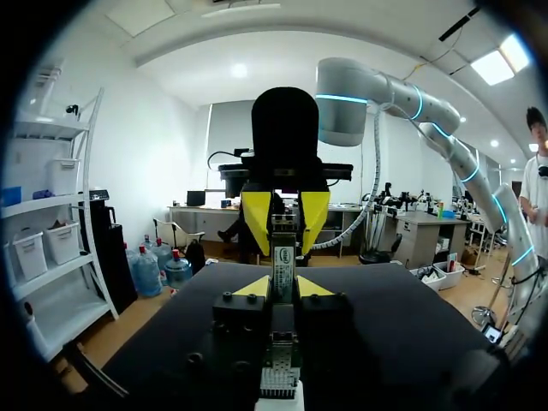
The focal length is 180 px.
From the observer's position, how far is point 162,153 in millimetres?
2119

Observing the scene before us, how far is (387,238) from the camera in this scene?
200.4cm

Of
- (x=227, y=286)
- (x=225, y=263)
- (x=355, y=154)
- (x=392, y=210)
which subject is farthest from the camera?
(x=355, y=154)

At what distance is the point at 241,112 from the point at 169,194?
1.838m

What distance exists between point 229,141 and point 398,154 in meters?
2.941

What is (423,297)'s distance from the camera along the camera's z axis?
0.316 m

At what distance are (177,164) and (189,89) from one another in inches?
49.68

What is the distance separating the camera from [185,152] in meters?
2.730

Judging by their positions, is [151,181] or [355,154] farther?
[355,154]

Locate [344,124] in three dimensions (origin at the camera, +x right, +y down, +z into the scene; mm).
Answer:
(107, -146, 274)

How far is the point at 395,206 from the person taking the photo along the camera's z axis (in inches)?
72.06

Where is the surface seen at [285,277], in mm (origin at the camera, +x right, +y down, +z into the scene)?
(2, 41, 103)

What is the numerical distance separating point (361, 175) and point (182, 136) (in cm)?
311.5

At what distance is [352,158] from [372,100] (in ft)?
9.071

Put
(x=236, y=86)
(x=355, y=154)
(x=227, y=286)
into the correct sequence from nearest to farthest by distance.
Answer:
(x=227, y=286)
(x=236, y=86)
(x=355, y=154)

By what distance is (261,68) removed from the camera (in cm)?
178.0

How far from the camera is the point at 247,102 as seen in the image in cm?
276.3

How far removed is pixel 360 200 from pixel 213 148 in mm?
2692

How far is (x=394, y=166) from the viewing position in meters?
2.575

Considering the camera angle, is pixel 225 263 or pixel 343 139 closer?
pixel 343 139

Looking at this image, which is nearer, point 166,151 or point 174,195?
point 166,151

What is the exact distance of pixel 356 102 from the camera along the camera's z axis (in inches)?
9.75

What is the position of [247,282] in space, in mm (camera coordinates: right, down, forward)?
(-96, 203, 467)
